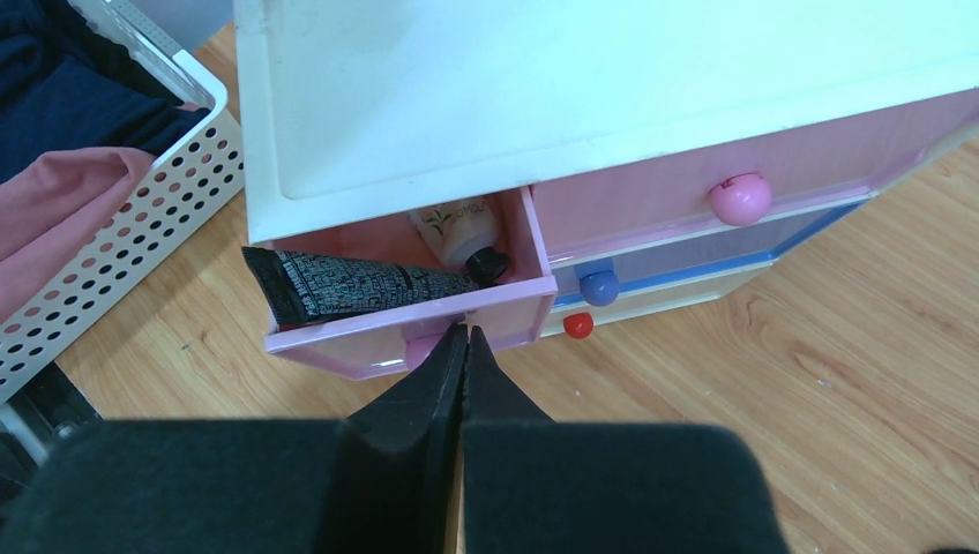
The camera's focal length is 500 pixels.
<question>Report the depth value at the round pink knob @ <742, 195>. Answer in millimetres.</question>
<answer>The camera is 163 mm from the round pink knob @ <742, 195>.</answer>
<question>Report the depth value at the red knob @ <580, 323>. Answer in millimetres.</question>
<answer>The camera is 313 mm from the red knob @ <580, 323>.</answer>
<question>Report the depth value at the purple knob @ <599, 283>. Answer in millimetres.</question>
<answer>The camera is 236 mm from the purple knob @ <599, 283>.</answer>
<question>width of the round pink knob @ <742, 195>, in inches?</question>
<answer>0.7 in, roughly.</answer>
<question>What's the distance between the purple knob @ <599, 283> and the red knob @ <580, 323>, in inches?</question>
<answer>approx 3.2 in</answer>
